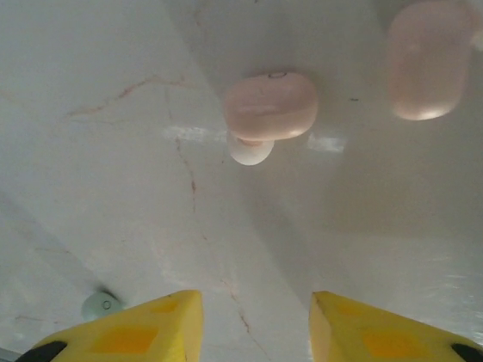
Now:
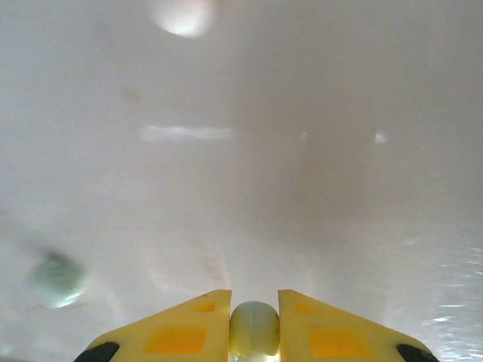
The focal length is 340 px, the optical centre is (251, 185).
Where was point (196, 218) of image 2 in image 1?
[232, 282]
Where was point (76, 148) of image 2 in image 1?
[138, 220]
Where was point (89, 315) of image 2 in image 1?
hidden
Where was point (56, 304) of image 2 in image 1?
hidden
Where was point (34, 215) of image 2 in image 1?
[92, 258]
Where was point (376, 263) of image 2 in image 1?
hidden
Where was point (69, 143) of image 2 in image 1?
[133, 216]
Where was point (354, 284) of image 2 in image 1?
hidden
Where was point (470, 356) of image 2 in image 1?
out of view
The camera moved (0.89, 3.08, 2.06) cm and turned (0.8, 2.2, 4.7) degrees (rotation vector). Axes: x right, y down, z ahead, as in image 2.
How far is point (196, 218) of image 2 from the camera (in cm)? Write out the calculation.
In image 1: (232, 282)
Lens distortion: small
Corrected for the turn = (232, 282) rotated by (-0.8, -2.2, -4.7) degrees = (227, 289)
Parallax in y = 289 - 218 = 71 px
Pixels from centre = 289 - 185 = 104 px
Depth = (focal length * move down - pixels from centre * move ahead) / parallax = (340 * 3.08 - 104 * 2.06) / 71 = (1047.2 - 214.24) / 71 = 832.96 / 71 = 11.7 cm
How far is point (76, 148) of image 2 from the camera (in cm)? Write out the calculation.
In image 1: (138, 220)
Lens distortion: small
Corrected for the turn = (138, 220) rotated by (-0.8, -2.2, -4.7) degrees = (127, 235)
Parallax in y = 235 - 148 = 87 px
Pixels from centre = 235 - 185 = 50 px
Depth = (focal length * move down - pixels from centre * move ahead) / parallax = (340 * 3.08 - 50 * 2.06) / 87 = (1047.2 - 103) / 87 = 944.2 / 87 = 10.9 cm
